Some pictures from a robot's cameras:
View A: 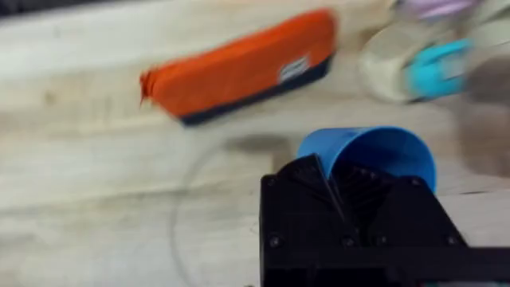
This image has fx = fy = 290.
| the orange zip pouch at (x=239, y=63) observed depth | 30.9cm |
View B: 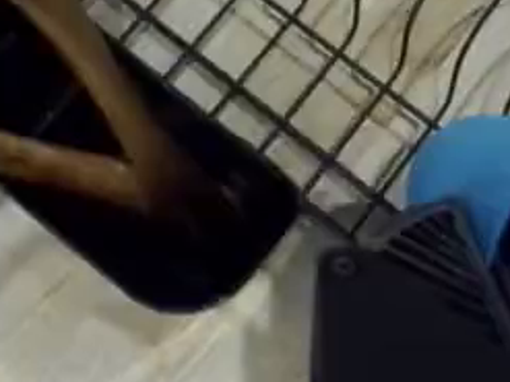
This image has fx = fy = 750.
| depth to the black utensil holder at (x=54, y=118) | 32.1cm |
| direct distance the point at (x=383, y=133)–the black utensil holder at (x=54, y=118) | 14.7cm |
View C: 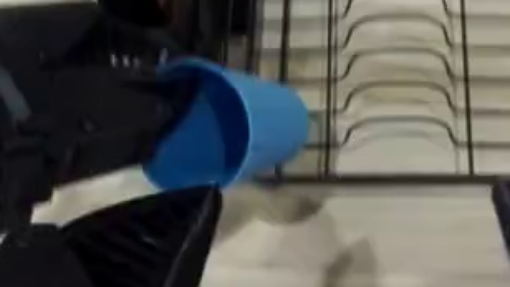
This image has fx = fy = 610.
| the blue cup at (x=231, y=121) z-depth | 36.9cm |
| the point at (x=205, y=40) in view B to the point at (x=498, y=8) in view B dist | 14.7cm |
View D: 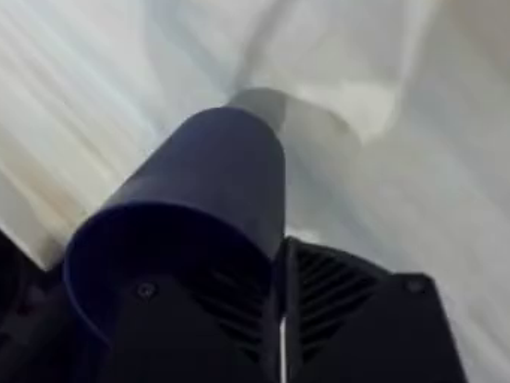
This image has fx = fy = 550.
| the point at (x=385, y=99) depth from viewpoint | 27.6cm |
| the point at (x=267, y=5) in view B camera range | 36.1cm |
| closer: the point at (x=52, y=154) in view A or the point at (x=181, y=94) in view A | The point at (x=181, y=94) in view A |
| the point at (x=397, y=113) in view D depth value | 27.8cm |
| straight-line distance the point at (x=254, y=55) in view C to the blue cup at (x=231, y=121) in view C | 14.8cm |
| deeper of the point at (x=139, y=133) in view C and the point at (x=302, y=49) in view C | The point at (x=302, y=49) in view C |
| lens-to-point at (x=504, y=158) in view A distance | 35.8cm |
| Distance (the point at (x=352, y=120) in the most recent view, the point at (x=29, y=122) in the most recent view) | 19.9cm |
